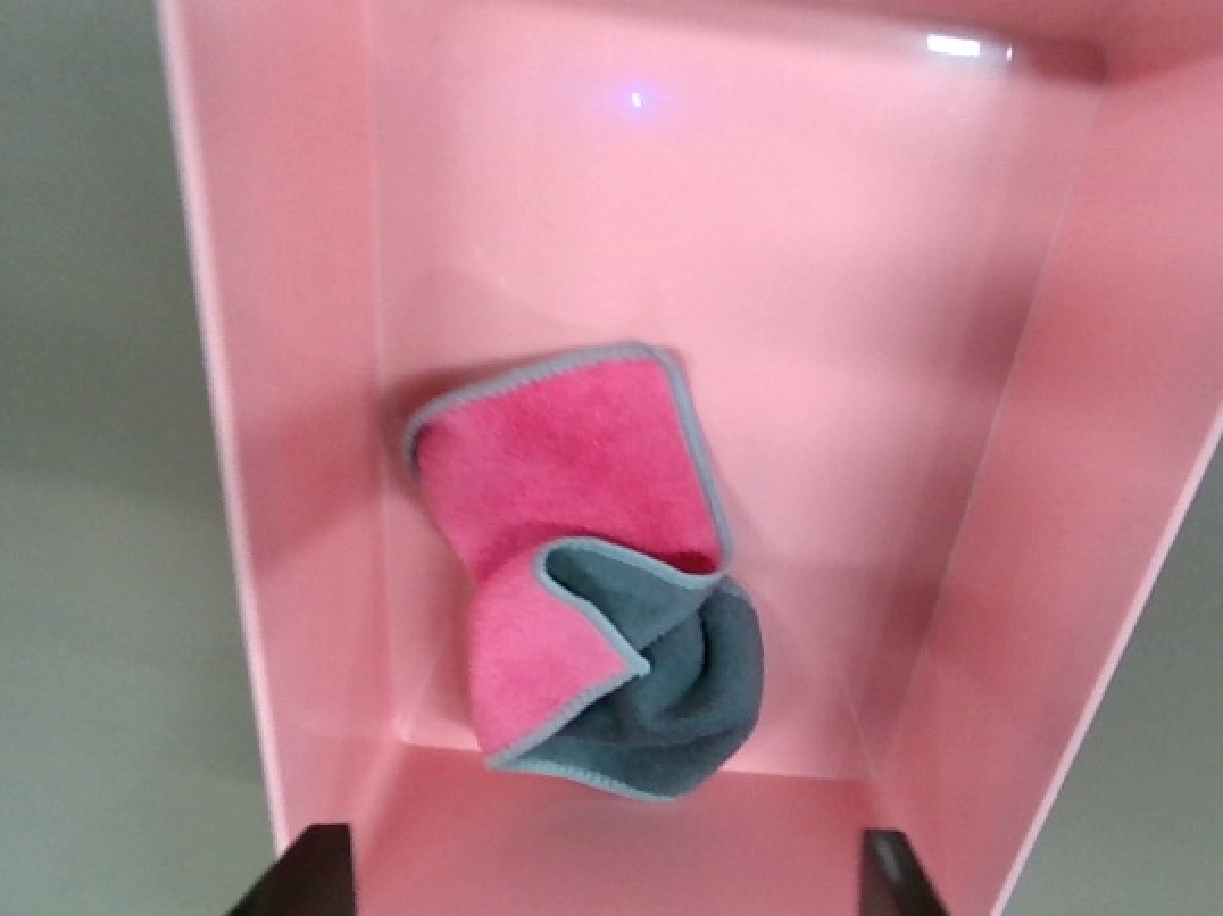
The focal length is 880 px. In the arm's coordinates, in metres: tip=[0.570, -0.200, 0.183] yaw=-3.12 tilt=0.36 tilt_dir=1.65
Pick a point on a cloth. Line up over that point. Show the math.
Cloth: at (592, 633)
Going straight down, the gripper lands at: (626, 491)
Error right in the image ~ -0.014 m
Error up in the image ~ -0.048 m
Image right, in the arm's axes = (cos(yaw), sin(yaw)) = (cos(-3.12), sin(-3.12)) = (-1.000, -0.022)
Image up, in the arm's axes = (-sin(yaw), cos(yaw)) = (0.022, -1.000)
Move = error right * image right + error up * image up = -0.014 * (-1.000, -0.022) + (-0.048) * (0.022, -1.000) = (0.013, 0.048) m
New position = tip + move = (0.570, -0.200) + (0.013, 0.048) = (0.583, -0.152) m
Distance to move = sqrt(0.013**2 + 0.048**2) = 0.050 m
Already lined up (within 0.02 m)? 0.050 >= 0.02, so no
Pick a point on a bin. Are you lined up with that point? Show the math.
Bin: at (283, 437)
Going straight down, the gripper lands at: (626, 491)
Error right in the image ~ -0.091 m
Error up in the image ~ 0.043 m
Image right, in the arm's axes = (cos(yaw), sin(yaw)) = (cos(-3.12), sin(-3.12)) = (-1.000, -0.022)
Image up, in the arm's axes = (-sin(yaw), cos(yaw)) = (0.022, -1.000)
Move = error right * image right + error up * image up = -0.091 * (-1.000, -0.022) + 0.043 * (0.022, -1.000) = (0.092, -0.041) m
New position = tip + move = (0.570, -0.200) + (0.092, -0.041) = (0.662, -0.241) m
Distance to move = sqrt(0.092**2 + (-0.041)**2) = 0.101 m
Lined up (within 0.02 m)? 0.101 >= 0.02, so no
